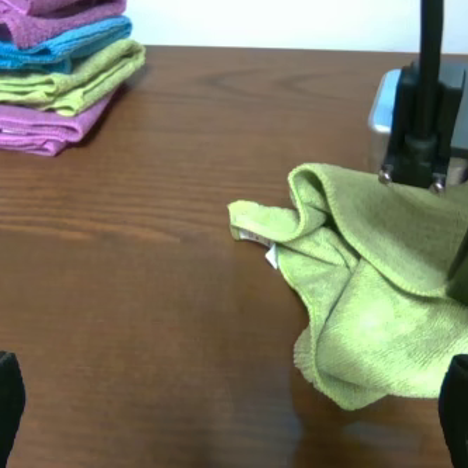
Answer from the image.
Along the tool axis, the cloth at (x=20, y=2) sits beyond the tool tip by 0.330 m.
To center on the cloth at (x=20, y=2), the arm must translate left.
